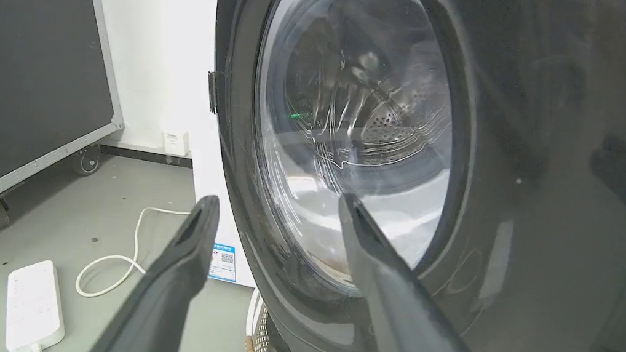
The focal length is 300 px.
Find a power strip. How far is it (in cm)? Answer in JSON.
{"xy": [33, 327], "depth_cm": 57.9}
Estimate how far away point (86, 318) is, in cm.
63.5
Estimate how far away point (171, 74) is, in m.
1.078
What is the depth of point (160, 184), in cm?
112.2
